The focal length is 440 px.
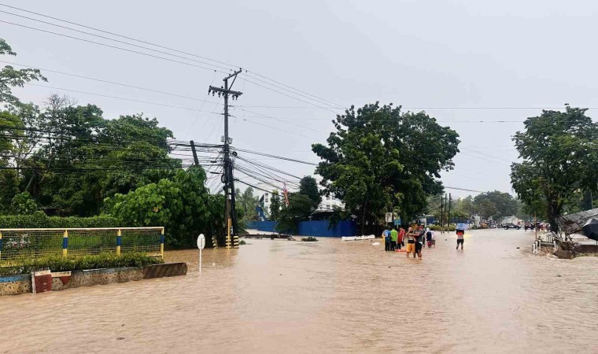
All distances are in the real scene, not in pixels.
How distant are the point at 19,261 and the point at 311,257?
44.4ft

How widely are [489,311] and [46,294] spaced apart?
10.1 meters

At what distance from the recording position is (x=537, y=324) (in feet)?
24.6

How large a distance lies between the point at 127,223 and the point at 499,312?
2387cm

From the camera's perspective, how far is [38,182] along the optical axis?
39.3 meters

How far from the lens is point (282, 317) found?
8.03 metres

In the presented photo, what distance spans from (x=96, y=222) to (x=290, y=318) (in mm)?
22775

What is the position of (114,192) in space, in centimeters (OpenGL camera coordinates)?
(-1484, -123, -3531)

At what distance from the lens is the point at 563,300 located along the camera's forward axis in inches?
388

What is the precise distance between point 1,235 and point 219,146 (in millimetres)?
18796

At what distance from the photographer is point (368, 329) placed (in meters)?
7.21

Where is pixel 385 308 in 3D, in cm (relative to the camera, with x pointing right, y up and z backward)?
(176, -269, -898)

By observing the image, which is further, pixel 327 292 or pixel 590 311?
pixel 327 292

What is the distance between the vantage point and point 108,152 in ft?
127

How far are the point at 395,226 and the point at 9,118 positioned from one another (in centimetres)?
3177

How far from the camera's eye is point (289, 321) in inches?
303

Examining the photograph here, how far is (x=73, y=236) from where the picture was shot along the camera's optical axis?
13.1 meters

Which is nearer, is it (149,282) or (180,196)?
(149,282)

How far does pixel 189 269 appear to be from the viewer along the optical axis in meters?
16.7

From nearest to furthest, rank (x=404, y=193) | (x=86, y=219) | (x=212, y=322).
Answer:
(x=212, y=322) < (x=86, y=219) < (x=404, y=193)

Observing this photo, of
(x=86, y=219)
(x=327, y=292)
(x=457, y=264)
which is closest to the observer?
(x=327, y=292)

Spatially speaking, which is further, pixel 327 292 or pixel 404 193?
pixel 404 193

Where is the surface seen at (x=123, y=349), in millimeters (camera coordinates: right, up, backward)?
(-2397, -2354, -5984)
